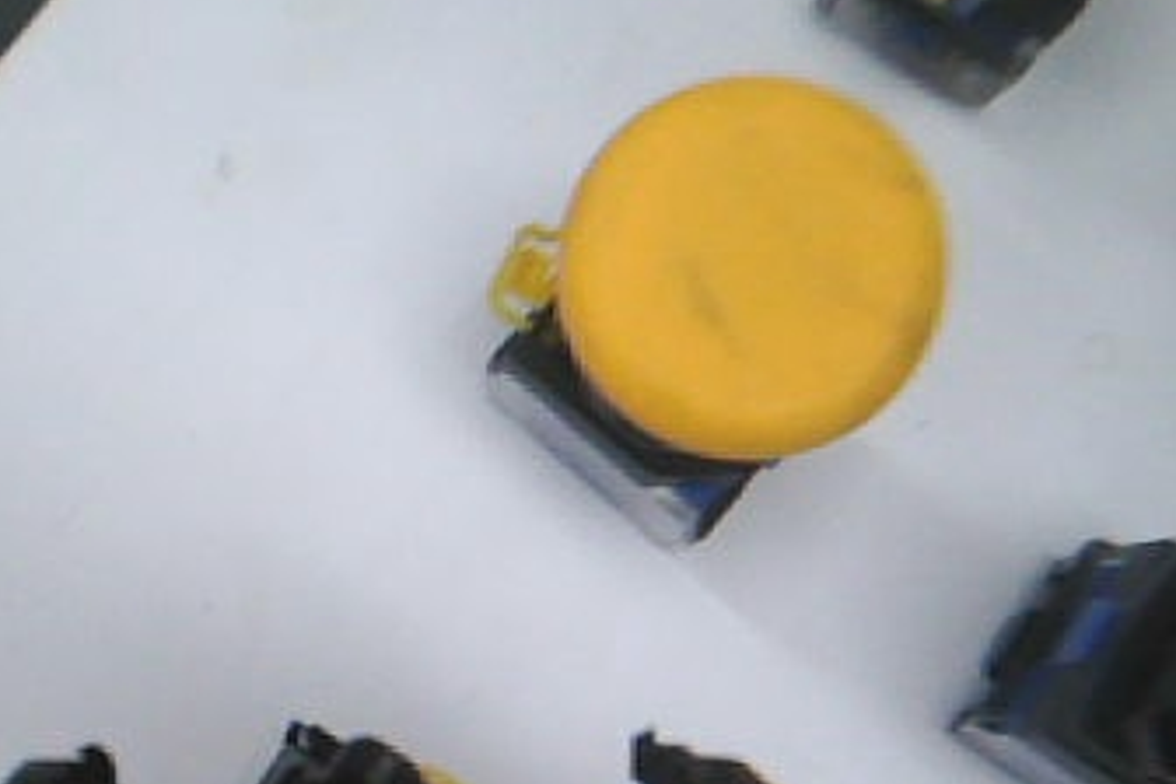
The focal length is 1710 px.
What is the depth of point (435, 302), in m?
0.24
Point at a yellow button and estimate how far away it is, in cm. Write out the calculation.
Position in the image: (757, 246)
Edges: (750, 78), (750, 460)
Span in pixels = 460 - 78 = 382 px
Real span ≈ 3.8 cm
Distance from the camera = focal length × real span / span in pixels = 1710 × 3.8 / 382 = 17.0 cm
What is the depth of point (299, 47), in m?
0.25
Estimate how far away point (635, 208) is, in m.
0.17
